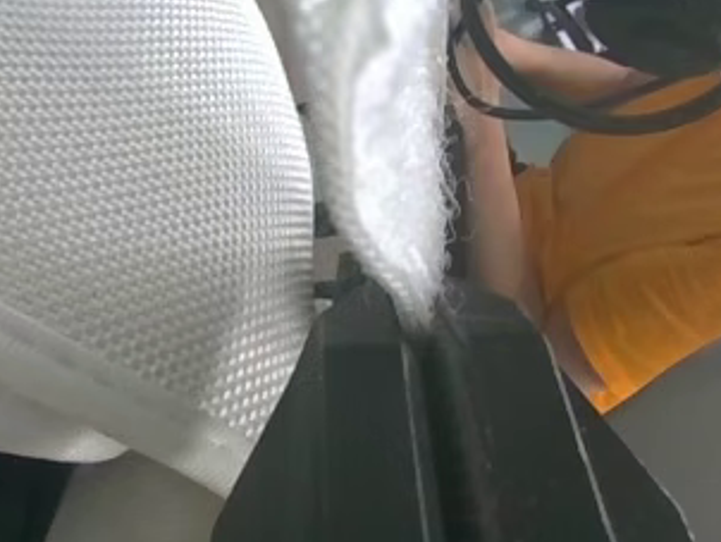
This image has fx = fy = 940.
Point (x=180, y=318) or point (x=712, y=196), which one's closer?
Point (x=180, y=318)

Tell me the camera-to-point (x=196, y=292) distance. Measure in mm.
96 millimetres

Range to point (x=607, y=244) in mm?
930 millimetres

